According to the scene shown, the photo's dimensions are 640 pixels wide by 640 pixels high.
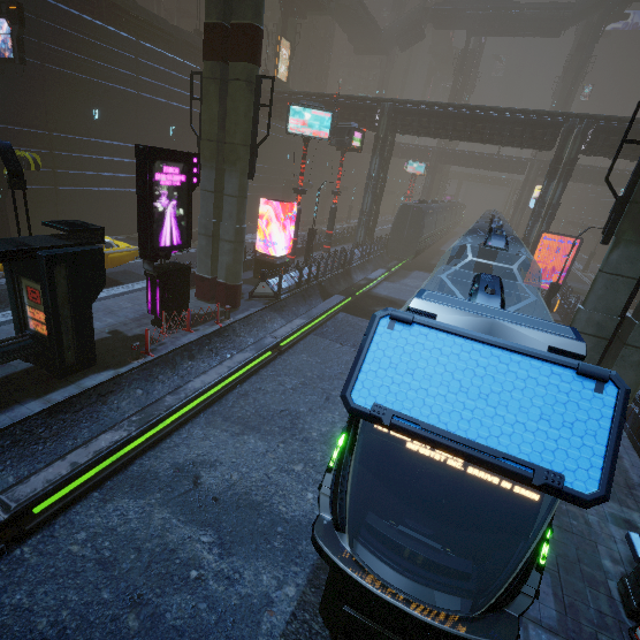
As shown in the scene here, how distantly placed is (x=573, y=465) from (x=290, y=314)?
15.9 m

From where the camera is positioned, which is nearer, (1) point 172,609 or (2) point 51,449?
(1) point 172,609

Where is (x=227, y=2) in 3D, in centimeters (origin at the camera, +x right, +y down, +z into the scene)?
(-317, -1073, 1273)

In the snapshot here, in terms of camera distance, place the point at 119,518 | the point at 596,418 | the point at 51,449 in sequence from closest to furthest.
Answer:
the point at 596,418
the point at 119,518
the point at 51,449

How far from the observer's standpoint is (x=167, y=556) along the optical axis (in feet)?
22.6

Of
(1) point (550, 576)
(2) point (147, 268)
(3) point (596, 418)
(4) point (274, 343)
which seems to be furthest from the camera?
(4) point (274, 343)

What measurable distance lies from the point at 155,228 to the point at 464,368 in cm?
1103

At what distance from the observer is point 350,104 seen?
31.2m

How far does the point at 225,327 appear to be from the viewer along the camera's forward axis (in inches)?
576

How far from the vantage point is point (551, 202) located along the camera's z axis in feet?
99.5

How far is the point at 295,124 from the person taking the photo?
21.1 meters

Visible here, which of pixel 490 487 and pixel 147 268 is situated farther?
pixel 147 268

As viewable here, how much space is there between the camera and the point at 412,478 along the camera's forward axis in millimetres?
6015

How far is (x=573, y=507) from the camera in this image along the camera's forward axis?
337 inches

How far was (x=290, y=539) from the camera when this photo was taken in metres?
7.69

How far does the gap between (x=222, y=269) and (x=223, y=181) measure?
359cm

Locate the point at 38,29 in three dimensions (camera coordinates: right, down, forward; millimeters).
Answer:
(-14106, -14513, 18323)

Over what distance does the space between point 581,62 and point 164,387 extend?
6858 centimetres

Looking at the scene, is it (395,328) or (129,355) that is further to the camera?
(129,355)

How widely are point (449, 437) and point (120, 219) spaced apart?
2783 cm

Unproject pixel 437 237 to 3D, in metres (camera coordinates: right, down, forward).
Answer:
(15.05, -10.49, 48.36)

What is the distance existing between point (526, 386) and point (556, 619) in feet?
16.7

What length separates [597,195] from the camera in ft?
230
